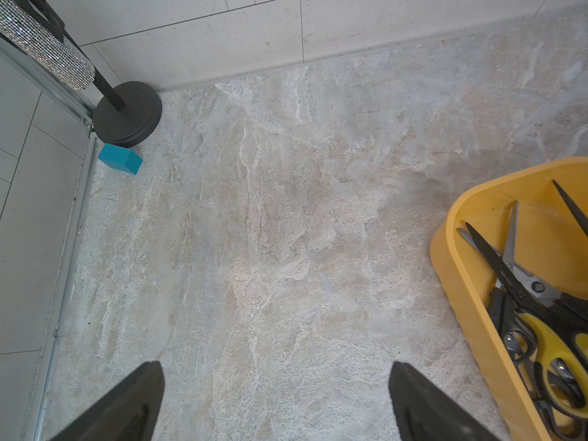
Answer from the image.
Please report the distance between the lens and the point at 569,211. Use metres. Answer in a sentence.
The estimated depth of the point at 569,211 from the camera is 0.268 m.

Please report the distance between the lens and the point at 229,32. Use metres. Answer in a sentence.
The estimated depth of the point at 229,32 from the camera is 0.367 m.

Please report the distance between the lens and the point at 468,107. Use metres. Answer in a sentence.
The estimated depth of the point at 468,107 from the camera is 0.333 m.

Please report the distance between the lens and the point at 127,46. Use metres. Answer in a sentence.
The estimated depth of the point at 127,46 from the camera is 0.366 m.

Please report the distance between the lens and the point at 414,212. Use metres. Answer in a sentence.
The estimated depth of the point at 414,212 from the camera is 0.295 m.

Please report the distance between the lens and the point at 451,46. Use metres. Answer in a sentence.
The estimated depth of the point at 451,46 from the camera is 0.365 m.

